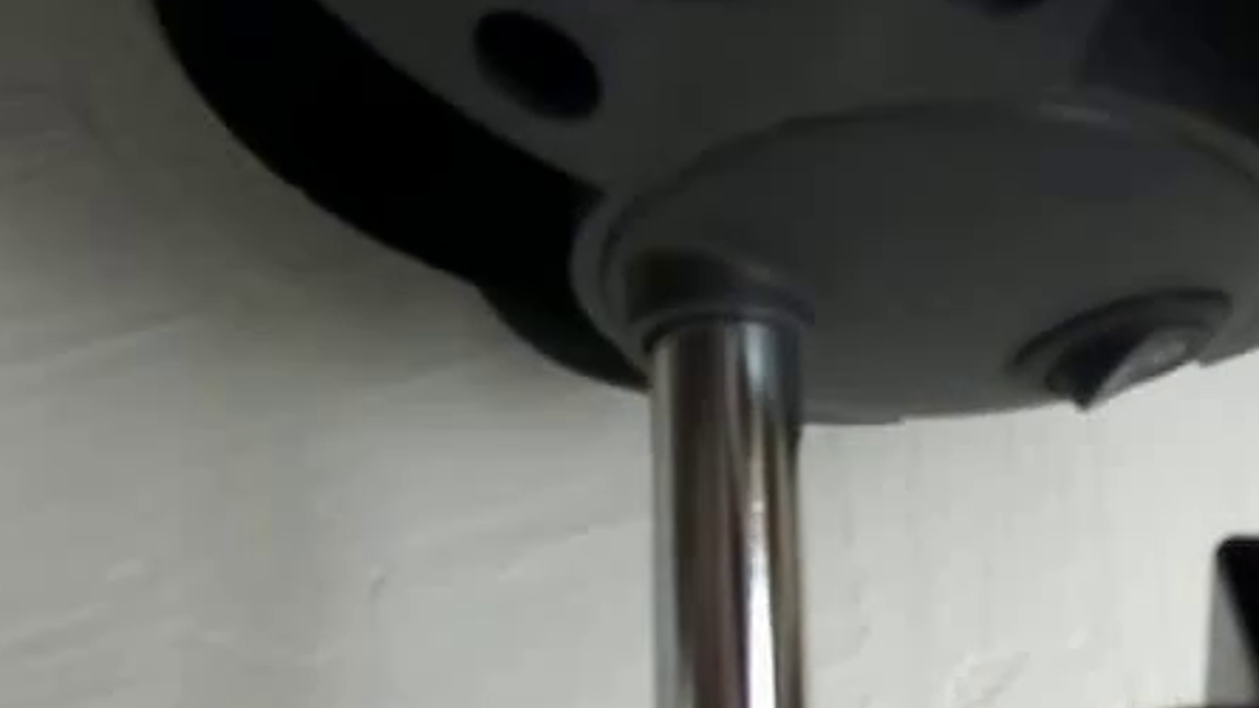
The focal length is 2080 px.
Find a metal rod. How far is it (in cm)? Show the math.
Position in the image: (737, 355)
Opposite edges: (658, 616), (803, 614)
Apparent span = √((803 − 658)² + (616 − 614)²) = 145 px
Physical span ≈ 1.3 cm
Distance from the camera = focal length × physical span / apparent span = 2080 × 1.3 / 145 = 18.6 cm
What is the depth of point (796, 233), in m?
0.183
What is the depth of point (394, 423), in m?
0.270
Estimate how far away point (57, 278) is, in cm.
26.2
